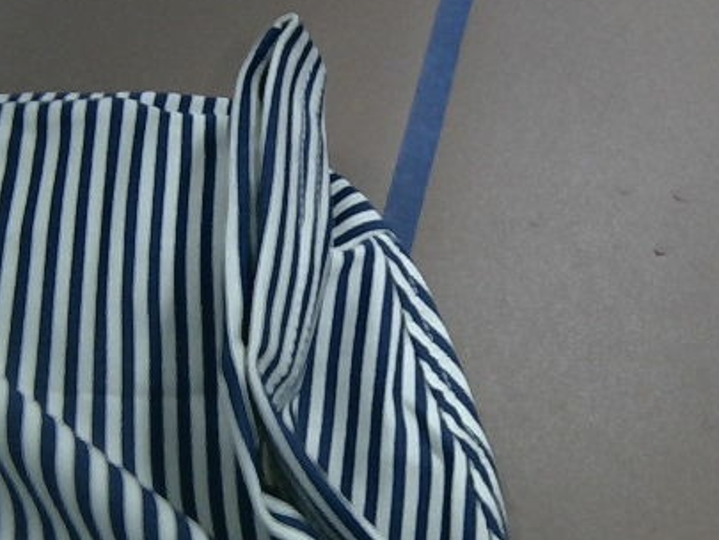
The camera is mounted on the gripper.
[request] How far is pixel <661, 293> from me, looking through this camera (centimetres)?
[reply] 22.5 cm
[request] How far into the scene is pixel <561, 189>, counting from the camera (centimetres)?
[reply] 23.7 cm
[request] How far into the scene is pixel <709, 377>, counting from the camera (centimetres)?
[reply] 21.6 cm
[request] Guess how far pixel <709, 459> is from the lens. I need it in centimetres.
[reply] 20.6 cm
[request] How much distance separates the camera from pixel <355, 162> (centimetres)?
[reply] 23.0 cm
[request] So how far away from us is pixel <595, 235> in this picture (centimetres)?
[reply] 23.1 cm
